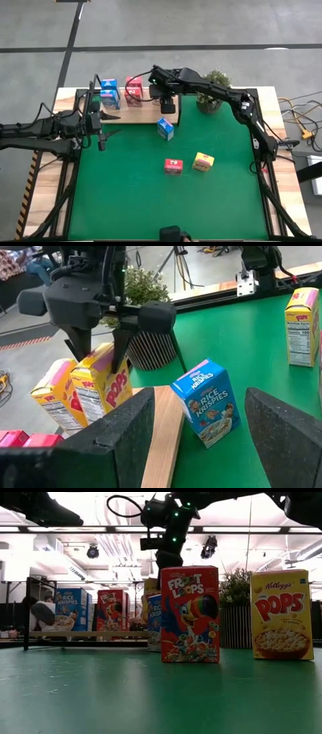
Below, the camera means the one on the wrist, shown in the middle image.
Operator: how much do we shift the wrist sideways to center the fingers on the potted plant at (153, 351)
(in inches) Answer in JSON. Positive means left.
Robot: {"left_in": 2.7}
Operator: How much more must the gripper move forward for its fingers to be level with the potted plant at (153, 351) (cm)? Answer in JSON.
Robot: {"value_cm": 42.6}
